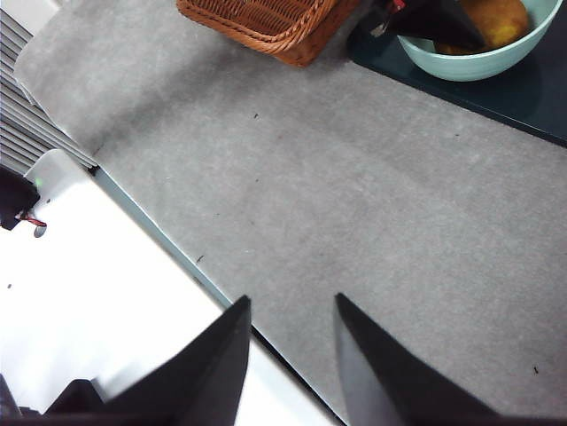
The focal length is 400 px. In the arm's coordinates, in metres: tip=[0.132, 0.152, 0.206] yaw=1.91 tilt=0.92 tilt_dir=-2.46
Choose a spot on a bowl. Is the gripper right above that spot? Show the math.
Bowl: pixel (479, 63)
Spot straight below the gripper: (397, 370)
Offset right in the image ≈ 0.090 m
Offset up in the image ≈ 0.198 m
Image right, in the arm's axes = (cos(yaw), sin(yaw)) = (cos(1.91), sin(1.91)) = (-0.333, 0.943)
Image up, in the arm's axes = (-sin(yaw), cos(yaw)) = (-0.943, -0.333)
Move = offset right * image right + offset up * image up = 0.090 * (-0.333, 0.943) + 0.198 * (-0.943, -0.333) = (-0.217, 0.019) m
Goal = tip + move = (0.132, 0.152) + (-0.217, 0.019) = (-0.085, 0.171) m
Distance to move = sqrt((-0.217)^2 + 0.019^2) = 0.218 m
Lined up (within 0.02 m)? 0.218 >= 0.02, so no
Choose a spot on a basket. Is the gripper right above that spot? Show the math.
Basket: pixel (266, 22)
Spot straight below the gripper: (397, 370)
Offset right in the image ≈ -0.098 m
Offset up in the image ≈ 0.365 m
Image right, in the arm's axes = (cos(yaw), sin(yaw)) = (cos(1.91), sin(1.91)) = (-0.333, 0.943)
Image up, in the arm's axes = (-sin(yaw), cos(yaw)) = (-0.943, -0.333)
Move = offset right * image right + offset up * image up = -0.098 * (-0.333, 0.943) + 0.365 * (-0.943, -0.333) = (-0.312, -0.214) m
Goal = tip + move = (0.132, 0.152) + (-0.312, -0.214) = (-0.180, -0.062) m
Distance to move = sqrt((-0.312)^2 + (-0.214)^2) = 0.378 m
Lined up (within 0.02 m)? 0.378 >= 0.02, so no
